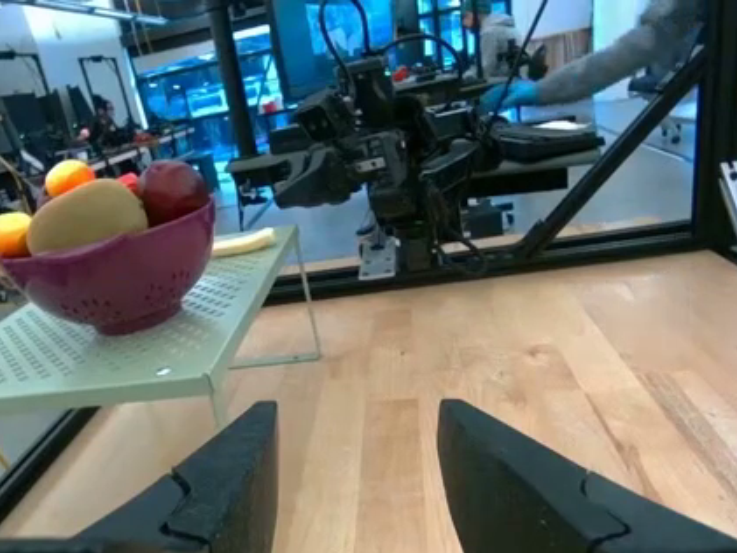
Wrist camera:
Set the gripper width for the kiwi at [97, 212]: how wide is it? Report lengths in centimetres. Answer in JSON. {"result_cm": 3.4}
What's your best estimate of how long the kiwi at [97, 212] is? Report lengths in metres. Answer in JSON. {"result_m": 0.064}
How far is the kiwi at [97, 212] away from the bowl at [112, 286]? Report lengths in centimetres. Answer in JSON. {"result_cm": 4.3}
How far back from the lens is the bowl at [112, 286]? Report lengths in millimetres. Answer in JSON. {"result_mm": 337}
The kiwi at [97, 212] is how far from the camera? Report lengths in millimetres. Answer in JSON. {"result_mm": 326}
